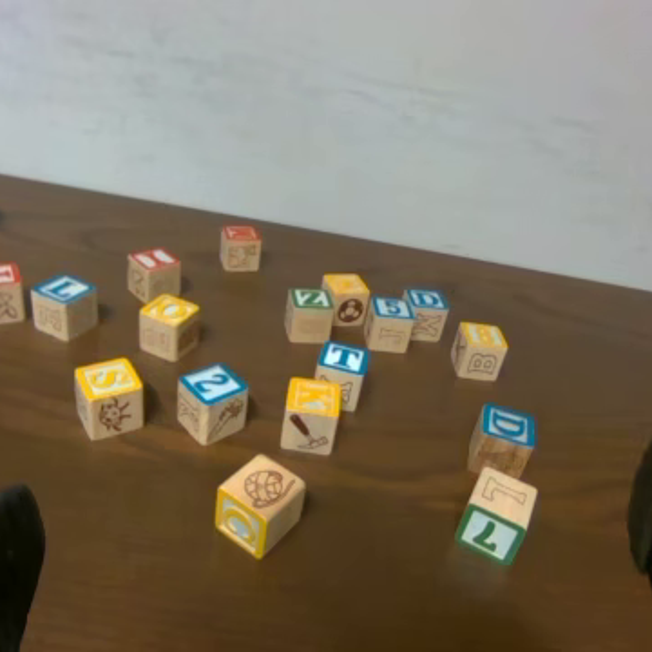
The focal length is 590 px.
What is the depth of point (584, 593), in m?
0.291
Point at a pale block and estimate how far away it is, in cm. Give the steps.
Location: (212, 388)
Edges: (212, 366), (212, 442)
Apparent size = 442 - 366 = 76 px
True size ≈ 4.3 cm
Distance from the camera = focal length · true size / apparent size = 590 · 4.3 / 76 = 33.4 cm
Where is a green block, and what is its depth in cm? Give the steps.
Location: (489, 535)
Edges: (460, 521), (518, 548)
Apparent size = √((518 - 460)² + (548 - 521)²) = 64 px
True size ≈ 3.0 cm
Distance from the camera = focal length · true size / apparent size = 590 · 3.0 / 64 = 27.7 cm
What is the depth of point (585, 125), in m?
0.551
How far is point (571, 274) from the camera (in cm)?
62.9
